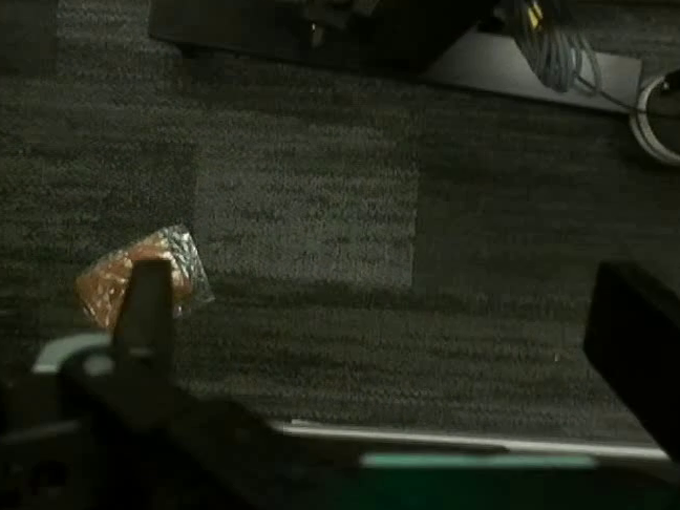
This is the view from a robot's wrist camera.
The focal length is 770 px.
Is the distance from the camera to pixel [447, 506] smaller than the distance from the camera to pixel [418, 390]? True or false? True
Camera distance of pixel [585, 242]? Roughly 1.166 meters
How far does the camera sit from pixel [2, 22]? Roughly 1.091 meters
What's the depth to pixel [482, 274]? Roughly 1.152 meters
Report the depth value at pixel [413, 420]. Roughly 1.142 meters
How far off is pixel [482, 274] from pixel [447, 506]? Roughly 1.081 meters
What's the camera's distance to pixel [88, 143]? Roughly 1.102 meters
